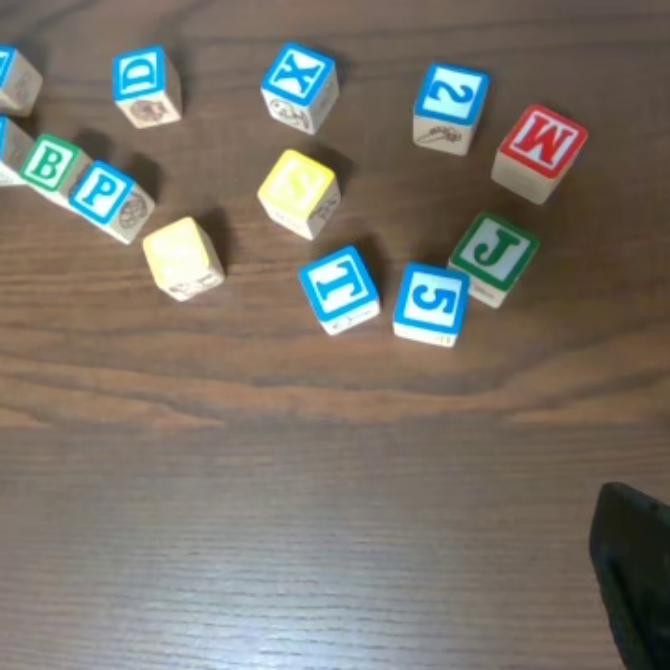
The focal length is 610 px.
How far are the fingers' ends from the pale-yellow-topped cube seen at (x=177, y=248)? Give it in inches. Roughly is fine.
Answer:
9in
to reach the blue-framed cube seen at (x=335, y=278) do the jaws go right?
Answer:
Yes
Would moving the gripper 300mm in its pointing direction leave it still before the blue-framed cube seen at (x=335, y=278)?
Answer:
No
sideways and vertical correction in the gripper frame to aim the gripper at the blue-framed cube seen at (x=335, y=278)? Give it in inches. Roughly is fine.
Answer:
Right: 1in, down: 1in
